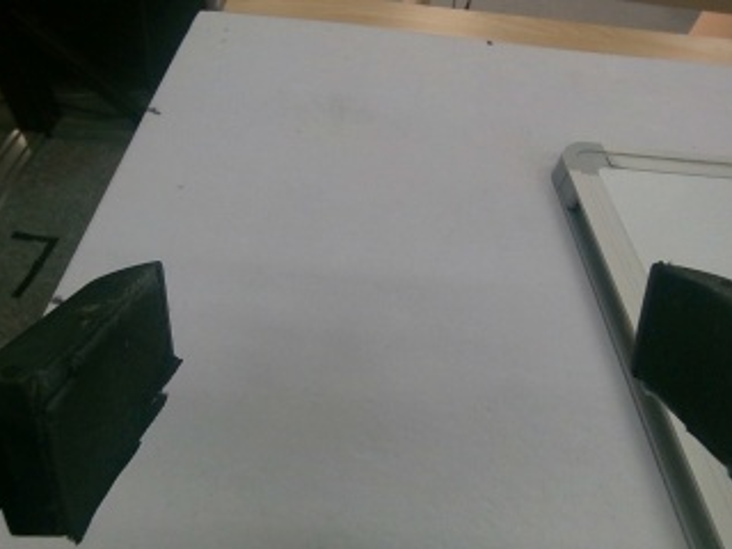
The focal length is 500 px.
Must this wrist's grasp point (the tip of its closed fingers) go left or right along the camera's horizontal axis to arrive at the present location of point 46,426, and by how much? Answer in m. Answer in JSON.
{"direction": "left", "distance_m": 0.043}

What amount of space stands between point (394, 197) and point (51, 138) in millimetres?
1296

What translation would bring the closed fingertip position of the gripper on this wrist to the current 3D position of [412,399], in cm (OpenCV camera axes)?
(0.9, 4.0, 5.4)

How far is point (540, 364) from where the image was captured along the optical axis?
0.18 meters

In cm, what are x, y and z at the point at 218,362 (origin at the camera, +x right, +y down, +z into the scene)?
(-5.0, 3.0, 16.5)

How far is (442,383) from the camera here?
0.563ft

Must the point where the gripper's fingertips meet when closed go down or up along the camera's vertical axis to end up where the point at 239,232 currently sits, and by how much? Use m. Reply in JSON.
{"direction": "up", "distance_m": 0.020}

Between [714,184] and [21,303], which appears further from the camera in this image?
[21,303]

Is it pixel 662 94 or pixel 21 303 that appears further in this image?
pixel 21 303

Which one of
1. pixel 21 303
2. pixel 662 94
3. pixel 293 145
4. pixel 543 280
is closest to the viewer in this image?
pixel 543 280

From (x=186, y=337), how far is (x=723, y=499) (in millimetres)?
176

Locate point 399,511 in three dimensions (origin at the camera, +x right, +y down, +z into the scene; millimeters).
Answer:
(9, 68, 143)

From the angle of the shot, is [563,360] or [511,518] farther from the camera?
[563,360]

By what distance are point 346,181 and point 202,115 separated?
0.284 feet

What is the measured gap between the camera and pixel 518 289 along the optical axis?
20.4 centimetres

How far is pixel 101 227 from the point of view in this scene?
0.644 feet

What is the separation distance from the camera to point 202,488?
13.9cm

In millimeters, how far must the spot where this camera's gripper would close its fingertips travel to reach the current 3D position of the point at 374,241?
101

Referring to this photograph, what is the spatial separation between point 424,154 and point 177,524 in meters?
0.20

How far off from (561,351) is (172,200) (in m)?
0.17

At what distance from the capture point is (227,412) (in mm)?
155

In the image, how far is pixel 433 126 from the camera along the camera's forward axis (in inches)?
10.77

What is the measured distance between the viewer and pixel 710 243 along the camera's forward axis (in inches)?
8.98

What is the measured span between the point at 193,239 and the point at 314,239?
0.161 feet

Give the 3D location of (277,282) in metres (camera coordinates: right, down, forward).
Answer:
(-0.034, 0.003, 0.190)

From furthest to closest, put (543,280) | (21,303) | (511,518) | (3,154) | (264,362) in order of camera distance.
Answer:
(3,154) > (21,303) > (543,280) > (264,362) > (511,518)

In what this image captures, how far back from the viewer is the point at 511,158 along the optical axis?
26.3 centimetres
